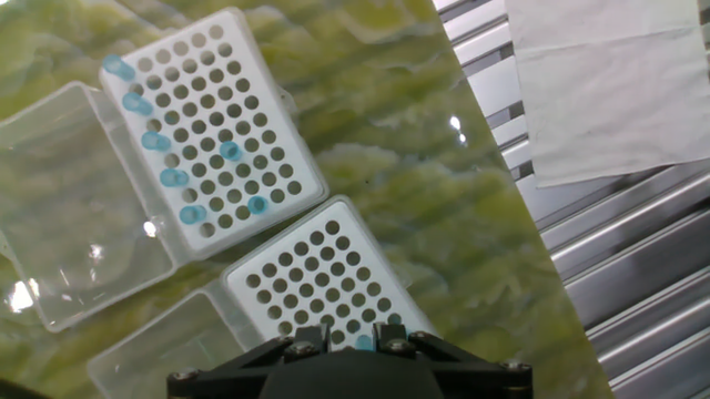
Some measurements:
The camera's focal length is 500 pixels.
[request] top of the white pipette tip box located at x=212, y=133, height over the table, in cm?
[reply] 6.1cm
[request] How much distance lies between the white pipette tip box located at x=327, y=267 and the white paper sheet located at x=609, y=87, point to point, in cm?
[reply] 23.9cm
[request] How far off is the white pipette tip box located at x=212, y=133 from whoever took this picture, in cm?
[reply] 27.9cm
